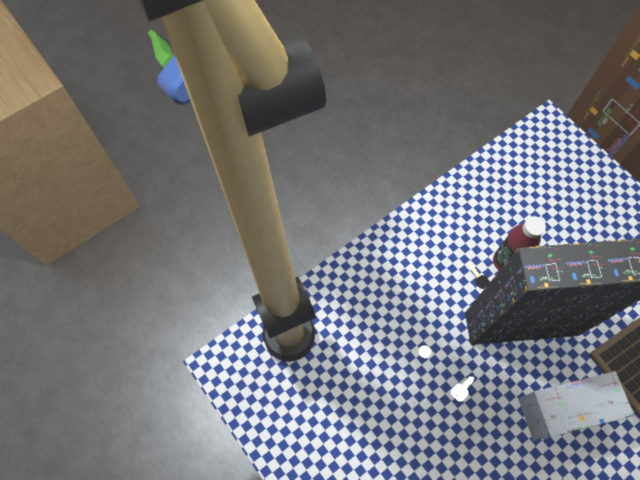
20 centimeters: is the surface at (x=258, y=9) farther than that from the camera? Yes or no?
Yes.
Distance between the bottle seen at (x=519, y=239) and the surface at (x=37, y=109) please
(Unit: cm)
102.0
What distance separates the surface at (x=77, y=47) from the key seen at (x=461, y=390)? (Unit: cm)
178.2
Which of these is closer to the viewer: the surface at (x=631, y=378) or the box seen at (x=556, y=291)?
box seen at (x=556, y=291)
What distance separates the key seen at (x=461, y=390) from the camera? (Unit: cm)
95.1
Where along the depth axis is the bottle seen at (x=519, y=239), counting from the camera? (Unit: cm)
92.3
